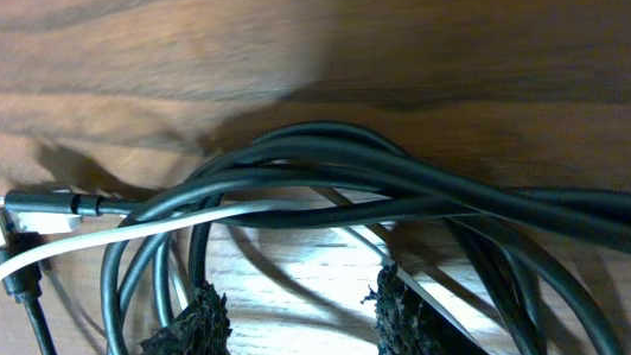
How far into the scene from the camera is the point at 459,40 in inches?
3.20

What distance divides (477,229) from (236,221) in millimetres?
57

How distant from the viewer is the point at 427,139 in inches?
3.53

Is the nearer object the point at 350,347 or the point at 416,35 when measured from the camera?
the point at 416,35

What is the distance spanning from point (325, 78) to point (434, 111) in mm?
25

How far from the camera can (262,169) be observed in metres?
0.09

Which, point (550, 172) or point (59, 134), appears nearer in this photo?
point (550, 172)

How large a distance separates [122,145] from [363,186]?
0.07 meters

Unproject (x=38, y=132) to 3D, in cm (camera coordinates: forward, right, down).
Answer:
(11.7, -8.9, -1.5)

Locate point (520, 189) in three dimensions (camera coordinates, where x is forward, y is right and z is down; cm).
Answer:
(7.8, 4.0, 0.2)

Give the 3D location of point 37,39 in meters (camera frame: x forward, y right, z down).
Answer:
(0.105, -0.081, -0.040)

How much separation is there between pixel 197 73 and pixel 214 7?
16 millimetres

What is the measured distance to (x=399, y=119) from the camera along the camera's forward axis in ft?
0.29

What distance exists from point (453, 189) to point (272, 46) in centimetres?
5.1

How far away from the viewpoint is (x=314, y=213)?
0.09 meters

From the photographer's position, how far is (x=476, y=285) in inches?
3.92

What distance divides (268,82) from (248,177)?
0.078ft

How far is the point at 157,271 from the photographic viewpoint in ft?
0.38

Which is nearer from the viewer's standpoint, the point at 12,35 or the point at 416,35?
the point at 416,35

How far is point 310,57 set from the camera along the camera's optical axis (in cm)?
8.9

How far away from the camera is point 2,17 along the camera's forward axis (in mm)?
105
